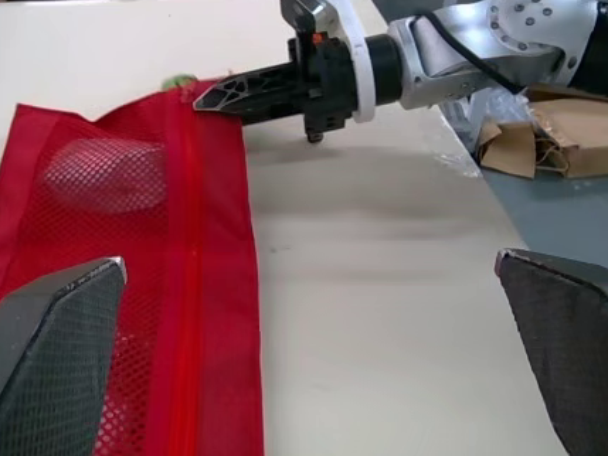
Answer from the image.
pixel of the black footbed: No black footbed visible
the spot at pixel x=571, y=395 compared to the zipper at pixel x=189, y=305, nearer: The spot at pixel x=571, y=395
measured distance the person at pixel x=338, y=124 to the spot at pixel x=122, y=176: No person in view
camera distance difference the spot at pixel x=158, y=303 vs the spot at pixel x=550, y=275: 193 millimetres
